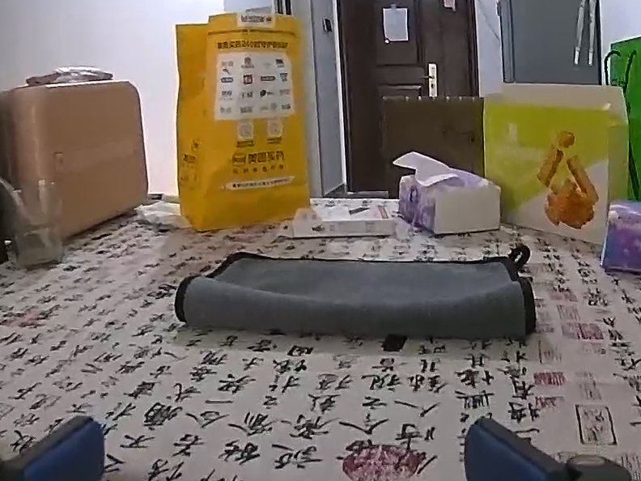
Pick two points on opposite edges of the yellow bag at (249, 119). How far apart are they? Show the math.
Real size ≈ 19.3 cm
Edge pixels: (177, 124), (303, 117)
Size in pixels = √((303 - 177)² + (124 - 117)²) = 126 px
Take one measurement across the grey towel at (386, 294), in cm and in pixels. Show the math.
Real size ≈ 29.3 cm
Edge pixels: (175, 300), (532, 291)
Size in pixels = √((532 - 175)² + (300 - 291)²) = 357 px
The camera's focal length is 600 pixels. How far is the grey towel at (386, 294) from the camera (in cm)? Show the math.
Distance = focal length × real size / size in pixels = 600 × 29.3 / 357 = 49.2 cm
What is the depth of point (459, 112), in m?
1.465
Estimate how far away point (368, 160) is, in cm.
523.5
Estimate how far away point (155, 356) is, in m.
0.462
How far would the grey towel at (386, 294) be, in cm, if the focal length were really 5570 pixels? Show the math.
Distance = focal length × real size / size in pixels = 5570 × 29.3 / 357 = 457.1 cm
